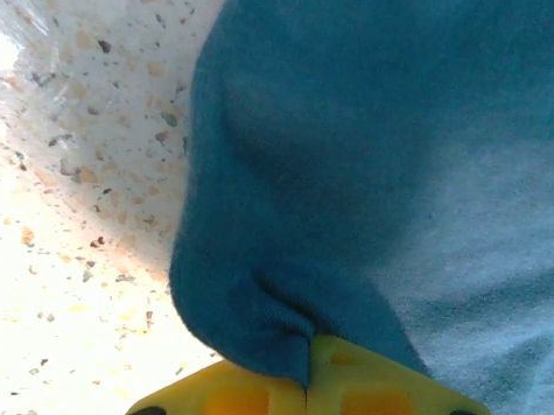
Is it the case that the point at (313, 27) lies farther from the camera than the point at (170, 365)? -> No
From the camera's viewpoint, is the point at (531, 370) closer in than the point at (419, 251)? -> No
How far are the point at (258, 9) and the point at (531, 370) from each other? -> 122 mm
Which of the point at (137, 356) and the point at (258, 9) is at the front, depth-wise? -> The point at (258, 9)
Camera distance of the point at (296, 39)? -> 73 mm
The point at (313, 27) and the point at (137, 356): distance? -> 82 mm
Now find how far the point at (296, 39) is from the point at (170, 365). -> 80 mm
